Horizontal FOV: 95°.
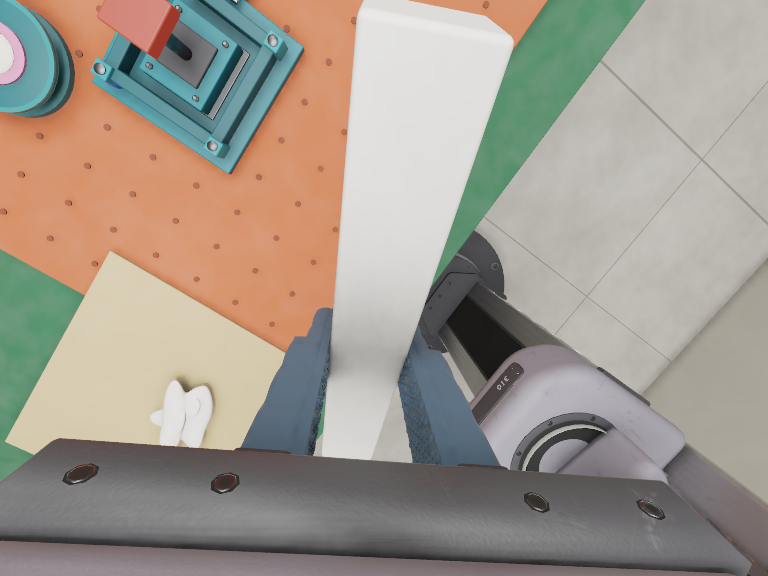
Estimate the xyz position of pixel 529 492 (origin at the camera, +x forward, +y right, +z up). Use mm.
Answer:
(71, 29, -41)

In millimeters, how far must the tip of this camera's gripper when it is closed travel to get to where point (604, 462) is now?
314

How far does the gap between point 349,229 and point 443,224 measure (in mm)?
29

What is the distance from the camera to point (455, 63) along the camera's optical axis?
7.8cm

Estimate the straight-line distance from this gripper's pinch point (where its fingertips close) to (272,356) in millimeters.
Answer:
365

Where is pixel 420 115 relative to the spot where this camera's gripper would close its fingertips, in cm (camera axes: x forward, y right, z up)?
(-12.1, 2.0, 6.7)

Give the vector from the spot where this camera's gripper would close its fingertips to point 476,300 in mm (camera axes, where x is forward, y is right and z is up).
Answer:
(849, 286, -12)

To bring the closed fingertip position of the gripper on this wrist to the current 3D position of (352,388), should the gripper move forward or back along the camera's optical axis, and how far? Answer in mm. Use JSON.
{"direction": "back", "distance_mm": 32}

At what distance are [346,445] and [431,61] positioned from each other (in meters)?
0.21

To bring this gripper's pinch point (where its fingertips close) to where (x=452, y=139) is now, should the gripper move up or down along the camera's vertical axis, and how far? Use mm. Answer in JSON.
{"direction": "up", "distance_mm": 63}

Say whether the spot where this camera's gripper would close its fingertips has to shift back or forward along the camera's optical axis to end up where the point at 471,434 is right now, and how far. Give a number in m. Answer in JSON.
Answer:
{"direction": "back", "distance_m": 0.102}

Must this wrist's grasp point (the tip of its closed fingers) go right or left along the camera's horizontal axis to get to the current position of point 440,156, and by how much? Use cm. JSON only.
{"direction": "right", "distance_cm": 2.6}

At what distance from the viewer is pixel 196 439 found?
539 mm

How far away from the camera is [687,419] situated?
1.27 meters

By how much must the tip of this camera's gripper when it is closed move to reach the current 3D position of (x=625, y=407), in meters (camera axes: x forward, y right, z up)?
(0.173, 0.269, -0.102)

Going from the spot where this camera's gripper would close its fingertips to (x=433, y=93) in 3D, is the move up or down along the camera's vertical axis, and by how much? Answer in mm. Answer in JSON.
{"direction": "up", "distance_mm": 70}

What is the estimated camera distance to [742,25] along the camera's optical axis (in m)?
1.14

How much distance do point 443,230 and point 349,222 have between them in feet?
0.09

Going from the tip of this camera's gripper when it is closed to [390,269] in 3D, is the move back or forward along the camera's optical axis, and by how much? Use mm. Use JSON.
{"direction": "back", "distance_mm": 87}

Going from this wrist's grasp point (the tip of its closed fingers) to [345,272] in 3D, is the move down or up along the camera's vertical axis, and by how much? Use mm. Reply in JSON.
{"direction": "up", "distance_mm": 31}
